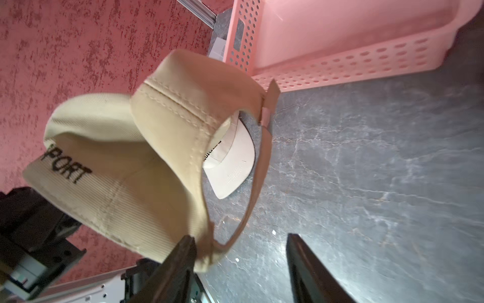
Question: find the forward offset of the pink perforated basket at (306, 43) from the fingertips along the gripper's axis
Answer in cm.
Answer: About 30.8 cm along the axis.

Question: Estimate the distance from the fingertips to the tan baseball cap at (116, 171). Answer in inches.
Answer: It measures 4.1 in.

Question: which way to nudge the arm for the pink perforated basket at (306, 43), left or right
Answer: My answer: right.

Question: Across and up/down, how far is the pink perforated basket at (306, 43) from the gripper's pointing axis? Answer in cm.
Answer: It's 12.5 cm right and 11.0 cm up in the gripper's frame.

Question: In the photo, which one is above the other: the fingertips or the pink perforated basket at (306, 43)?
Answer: The pink perforated basket at (306, 43) appears above the fingertips in the photo.

